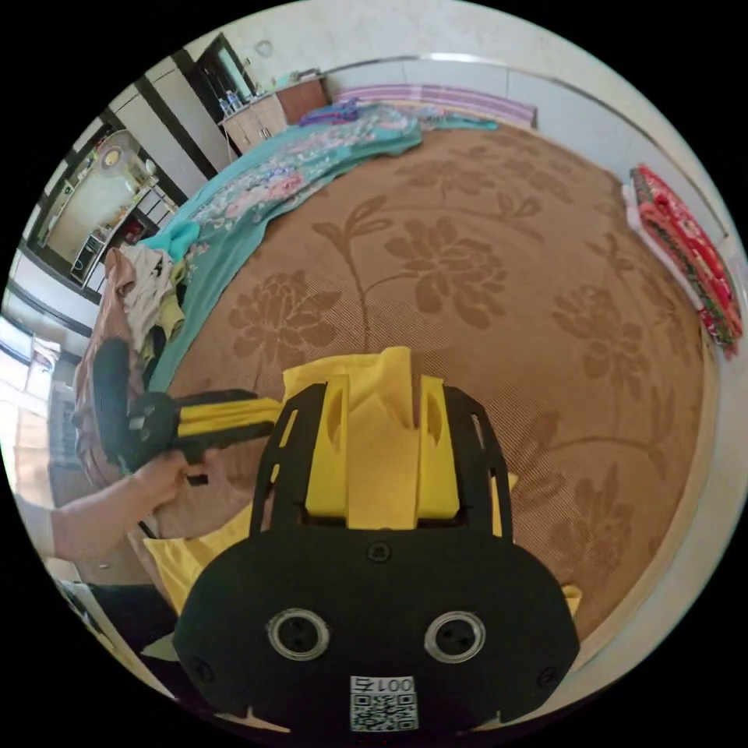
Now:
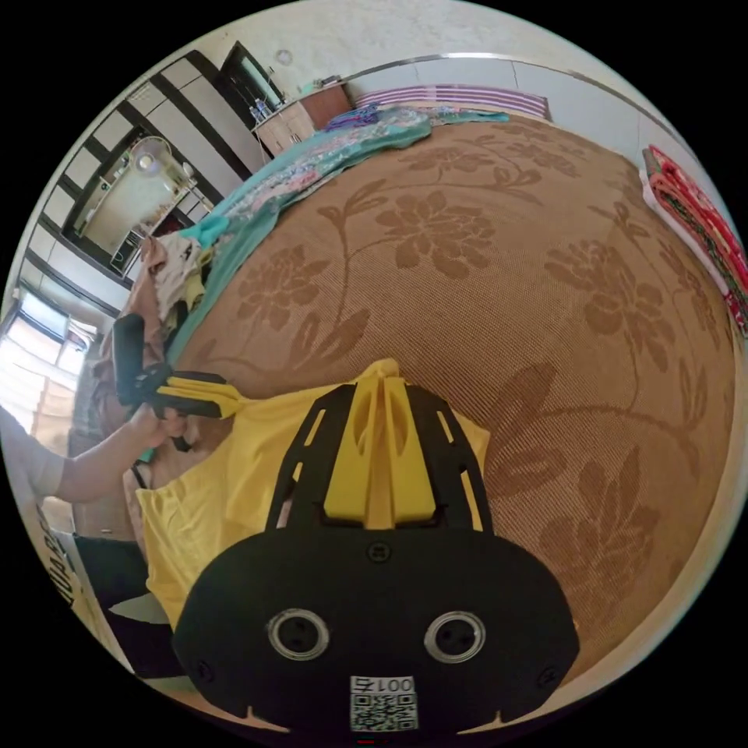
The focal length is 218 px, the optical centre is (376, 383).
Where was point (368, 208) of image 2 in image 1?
[374, 231]
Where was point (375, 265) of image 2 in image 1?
[395, 306]
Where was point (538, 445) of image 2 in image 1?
[546, 473]
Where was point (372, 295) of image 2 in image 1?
[399, 343]
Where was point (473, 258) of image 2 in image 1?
[491, 306]
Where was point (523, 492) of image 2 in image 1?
[536, 507]
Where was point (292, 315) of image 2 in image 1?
[307, 359]
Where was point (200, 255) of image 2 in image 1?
[173, 271]
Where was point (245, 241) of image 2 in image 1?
[227, 257]
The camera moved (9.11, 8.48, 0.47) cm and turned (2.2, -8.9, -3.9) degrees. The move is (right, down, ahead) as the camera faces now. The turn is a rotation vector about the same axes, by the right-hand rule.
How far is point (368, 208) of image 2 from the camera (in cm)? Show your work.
Match in image 1: (374, 231)
Lens distortion: too large to triangulate
Depth ~ 37.8 cm
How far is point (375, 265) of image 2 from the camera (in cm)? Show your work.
Match in image 1: (395, 306)
Lens distortion: too large to triangulate
Depth ~ 32.1 cm
